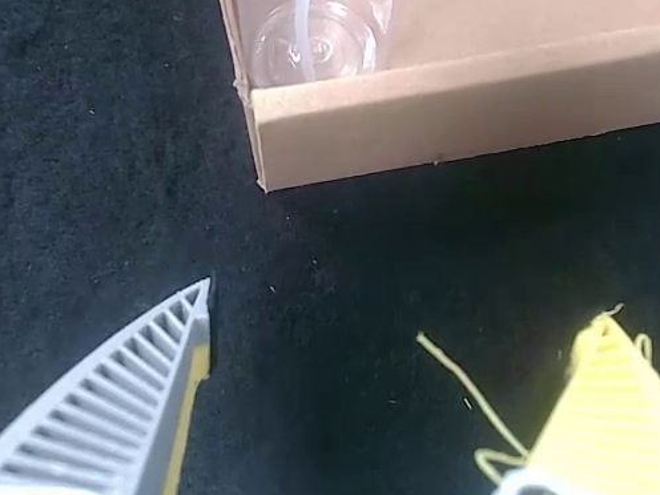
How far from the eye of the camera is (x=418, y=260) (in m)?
0.17

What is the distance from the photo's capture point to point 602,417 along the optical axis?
0.10 meters

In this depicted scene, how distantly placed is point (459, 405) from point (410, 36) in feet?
0.37

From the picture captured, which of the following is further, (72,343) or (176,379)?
(72,343)

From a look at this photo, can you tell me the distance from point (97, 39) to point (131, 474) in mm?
152

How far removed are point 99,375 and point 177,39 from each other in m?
0.13

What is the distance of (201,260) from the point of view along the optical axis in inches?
6.75

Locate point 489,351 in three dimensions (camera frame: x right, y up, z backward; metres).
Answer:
(0.042, -0.028, -0.169)

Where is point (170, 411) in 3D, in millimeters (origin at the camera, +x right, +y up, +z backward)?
(-26, -27, -100)

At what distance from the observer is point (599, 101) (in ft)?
0.52

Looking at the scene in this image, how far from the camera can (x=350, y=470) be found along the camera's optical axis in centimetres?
15.9

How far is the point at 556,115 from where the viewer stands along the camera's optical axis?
161 millimetres

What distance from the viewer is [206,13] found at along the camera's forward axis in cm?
19.4

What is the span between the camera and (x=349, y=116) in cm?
13.6

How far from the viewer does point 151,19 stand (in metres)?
0.19

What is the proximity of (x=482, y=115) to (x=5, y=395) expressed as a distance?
143mm

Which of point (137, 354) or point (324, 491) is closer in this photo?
point (137, 354)

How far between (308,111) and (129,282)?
7.6 centimetres

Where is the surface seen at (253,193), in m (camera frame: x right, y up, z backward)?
(-0.023, 0.016, -0.178)

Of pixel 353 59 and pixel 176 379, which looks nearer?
pixel 176 379

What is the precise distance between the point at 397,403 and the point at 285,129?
78mm
